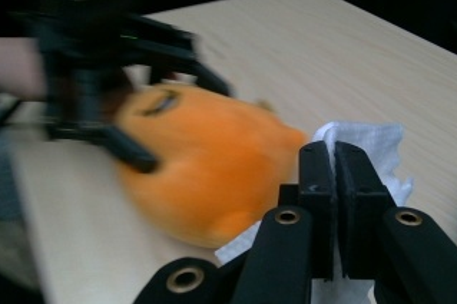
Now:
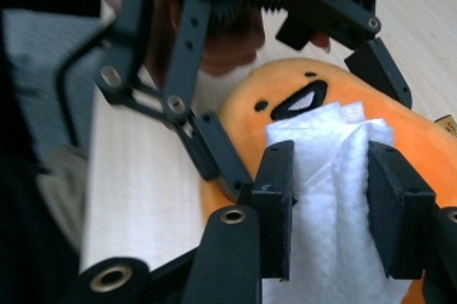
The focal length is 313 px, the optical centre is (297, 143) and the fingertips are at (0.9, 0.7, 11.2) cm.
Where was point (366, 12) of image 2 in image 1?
[186, 50]
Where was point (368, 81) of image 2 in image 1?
[207, 87]
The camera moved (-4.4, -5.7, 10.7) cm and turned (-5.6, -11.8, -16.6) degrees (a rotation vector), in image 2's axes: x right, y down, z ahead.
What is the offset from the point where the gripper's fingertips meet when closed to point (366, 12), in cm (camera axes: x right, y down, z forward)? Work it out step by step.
Same point in image 1: (186, 50)
Lens distortion: small
Without the rotation = (186, 50) rotated by (5.6, 11.8, 16.6) degrees = (286, 2)
Disparity in x = 286 - 366 = -80 px
Pixels from centre = 286 - 297 = -11 px
Depth = (focal length · move right - pixels from centre · move ahead) / disparity = (313 · (-4.4) - (-11) · 10.7) / (-80) = (-1377.2 - (-117.7)) / (-80) = -1259.5 / (-80) = 15.7 cm
Right of the camera = (x - centre x) · depth / focal length = (366 - 297) · 15.7 / 313 = 3.5 cm
Down from the camera = (y - centre y) · depth / focal length = (12 - 143) · 15.7 / 313 = -6.6 cm
From the fingertips = (right, down, depth) - fingertips = (3.5, -6.6, 15.7) - (0.9, 0.7, 11.2) = (2.6, -7.3, 4.5) cm
Is that point where the fingertips would close? no
